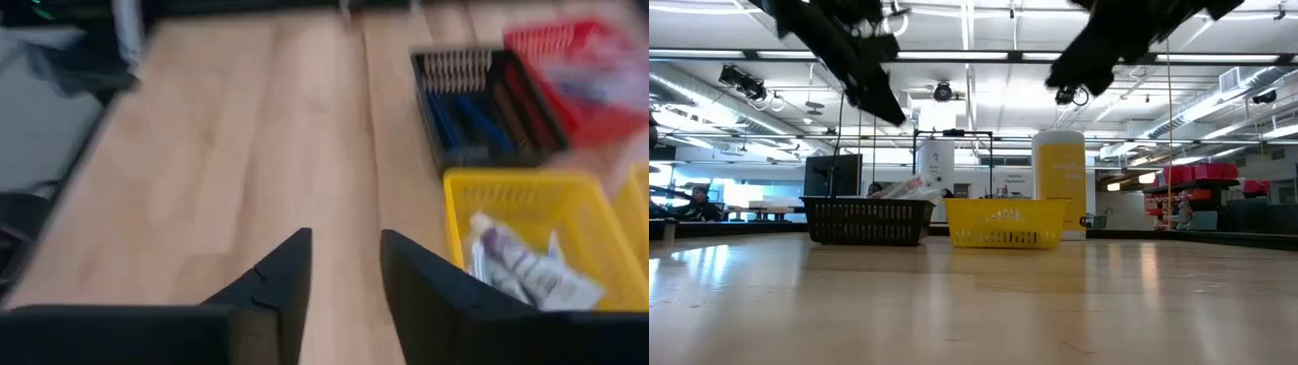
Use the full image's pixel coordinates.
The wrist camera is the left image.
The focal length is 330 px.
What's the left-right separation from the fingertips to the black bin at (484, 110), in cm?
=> Around 17.1 cm to the right.
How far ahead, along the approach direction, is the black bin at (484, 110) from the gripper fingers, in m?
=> 0.275 m more.
